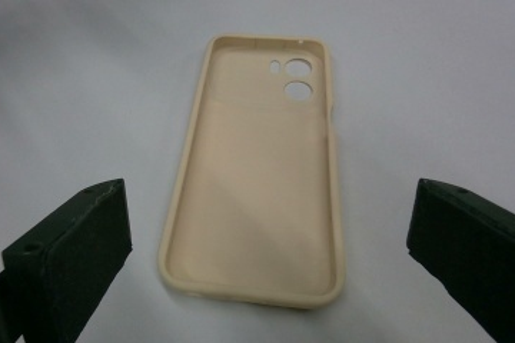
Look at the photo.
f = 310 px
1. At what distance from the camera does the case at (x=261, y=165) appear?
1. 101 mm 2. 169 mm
2
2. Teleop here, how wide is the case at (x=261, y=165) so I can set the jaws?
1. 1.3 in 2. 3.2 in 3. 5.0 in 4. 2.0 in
2
